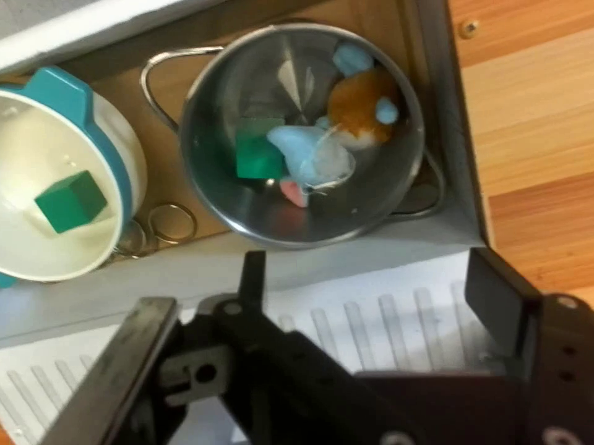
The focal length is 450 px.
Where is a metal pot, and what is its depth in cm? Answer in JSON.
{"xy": [270, 75], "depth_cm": 26.9}
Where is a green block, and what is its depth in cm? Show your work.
Pixel: (72, 201)
Opposite edges: (58, 181), (86, 224)
Span in pixels = √((86 - 58)² + (224 - 181)²) = 51 px
Actual span ≈ 3.5 cm
Depth = focal length × actual span / span in pixels = 450 × 3.5 / 51 = 30.9 cm
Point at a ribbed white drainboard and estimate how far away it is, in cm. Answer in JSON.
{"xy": [388, 319], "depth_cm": 24.1}
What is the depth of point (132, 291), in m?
0.301
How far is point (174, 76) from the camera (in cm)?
29.1
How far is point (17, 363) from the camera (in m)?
0.286
